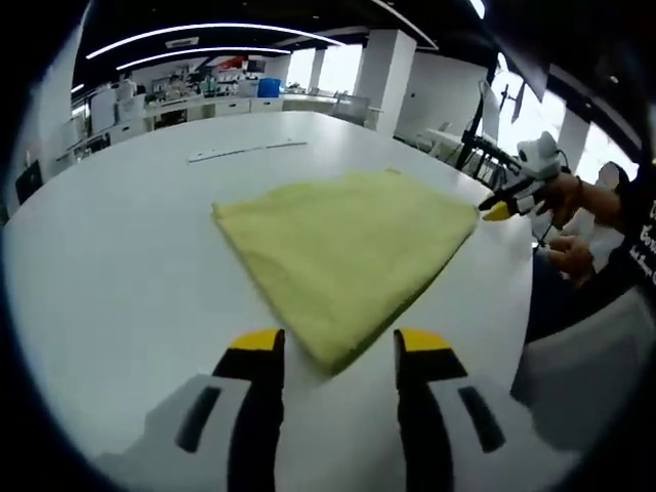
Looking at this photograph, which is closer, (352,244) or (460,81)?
(352,244)

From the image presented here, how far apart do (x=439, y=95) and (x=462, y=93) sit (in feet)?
1.79

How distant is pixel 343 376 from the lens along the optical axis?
0.12 meters

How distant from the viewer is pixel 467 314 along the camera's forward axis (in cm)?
17.7

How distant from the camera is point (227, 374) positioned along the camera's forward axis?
0.06m

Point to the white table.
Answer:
(112,265)

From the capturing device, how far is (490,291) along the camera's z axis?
0.21m

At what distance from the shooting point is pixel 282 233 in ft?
0.71

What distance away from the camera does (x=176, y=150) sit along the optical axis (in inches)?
15.46

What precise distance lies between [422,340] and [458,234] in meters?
0.24

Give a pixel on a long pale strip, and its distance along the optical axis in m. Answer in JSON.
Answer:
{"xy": [246, 151], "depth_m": 0.414}

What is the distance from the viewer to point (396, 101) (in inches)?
142.94

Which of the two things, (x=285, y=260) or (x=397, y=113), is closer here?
(x=285, y=260)

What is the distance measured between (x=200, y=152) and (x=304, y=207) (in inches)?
13.17

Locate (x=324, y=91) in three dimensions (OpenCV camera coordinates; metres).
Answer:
(-0.313, -3.672, 4.400)

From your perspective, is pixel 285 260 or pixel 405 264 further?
pixel 405 264

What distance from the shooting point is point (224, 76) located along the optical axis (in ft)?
12.44

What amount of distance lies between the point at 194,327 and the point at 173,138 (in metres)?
0.66

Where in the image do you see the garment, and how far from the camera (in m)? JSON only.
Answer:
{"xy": [344, 251], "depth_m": 0.215}

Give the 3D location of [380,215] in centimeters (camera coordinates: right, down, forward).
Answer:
(5.8, -3.4, 28.3)
